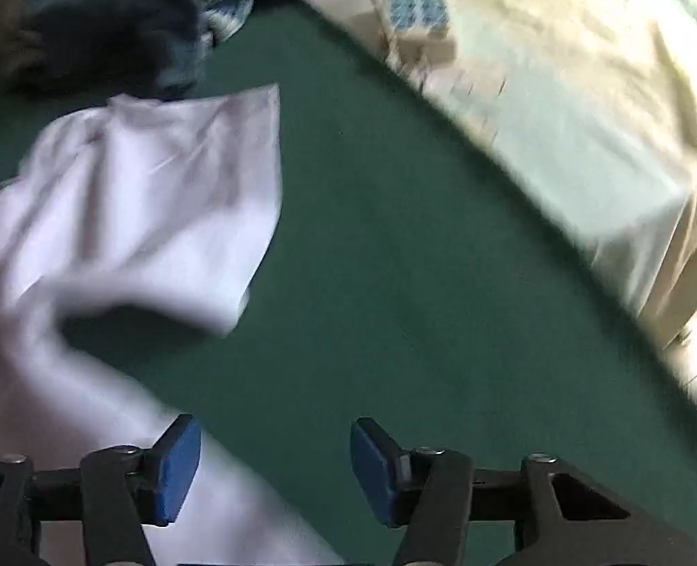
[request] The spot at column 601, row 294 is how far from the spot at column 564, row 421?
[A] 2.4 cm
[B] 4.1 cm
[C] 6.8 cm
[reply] [C] 6.8 cm
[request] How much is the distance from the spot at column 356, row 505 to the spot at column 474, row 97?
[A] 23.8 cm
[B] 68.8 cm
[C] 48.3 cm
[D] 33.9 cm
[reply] [C] 48.3 cm
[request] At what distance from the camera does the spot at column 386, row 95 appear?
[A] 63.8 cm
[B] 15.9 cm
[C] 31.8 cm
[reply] [C] 31.8 cm
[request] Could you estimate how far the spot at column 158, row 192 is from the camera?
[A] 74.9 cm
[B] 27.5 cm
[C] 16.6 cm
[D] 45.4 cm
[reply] [B] 27.5 cm
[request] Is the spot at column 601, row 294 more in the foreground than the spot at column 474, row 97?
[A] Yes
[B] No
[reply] [A] Yes
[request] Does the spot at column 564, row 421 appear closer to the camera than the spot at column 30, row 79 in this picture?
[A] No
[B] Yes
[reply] [B] Yes
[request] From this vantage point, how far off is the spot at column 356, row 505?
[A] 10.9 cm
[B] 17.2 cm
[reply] [B] 17.2 cm
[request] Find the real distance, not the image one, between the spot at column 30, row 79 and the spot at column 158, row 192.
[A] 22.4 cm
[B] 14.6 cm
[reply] [A] 22.4 cm
